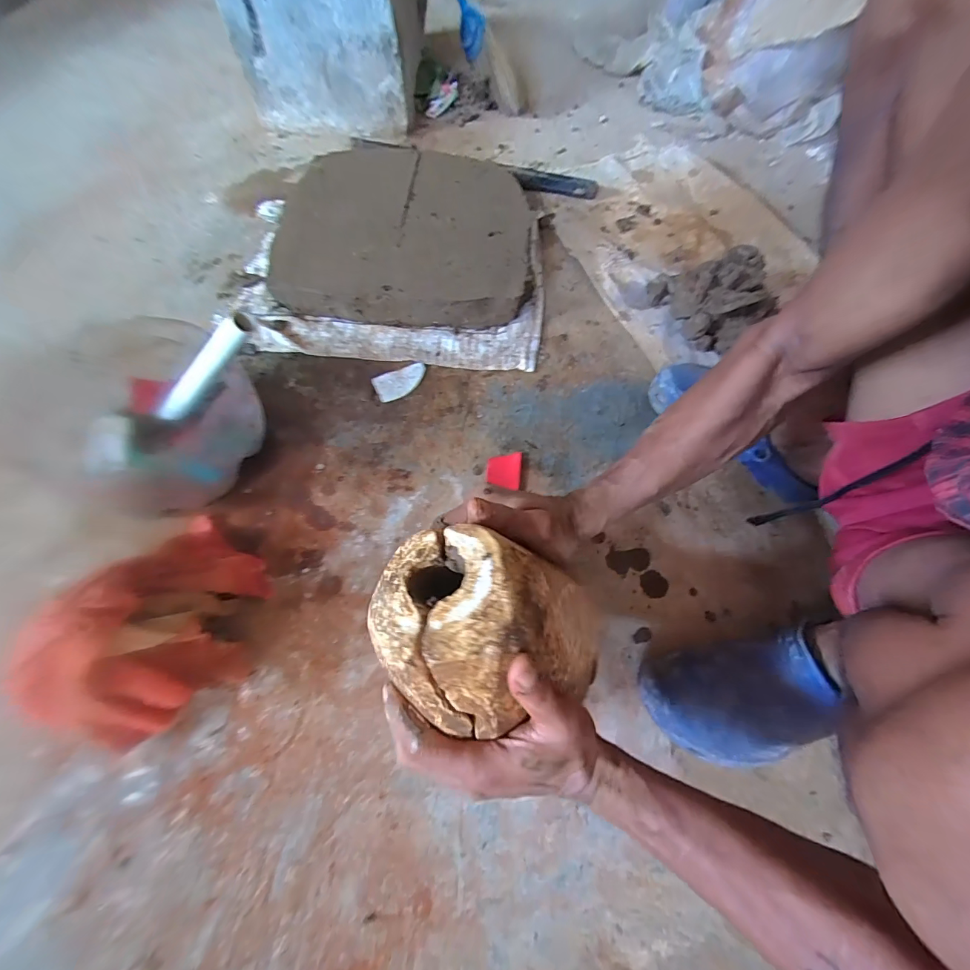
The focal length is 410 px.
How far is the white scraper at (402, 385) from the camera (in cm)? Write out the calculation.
Opposite edges: (373, 388), (426, 369)
True size ≈ 8.8 cm
Size in pixels = sqrt((426 - 373)^2 + (388 - 369)^2) = 56 px
Depth = focal length * true size / size in pixels = 410 * 8.8 / 56 = 64.4 cm
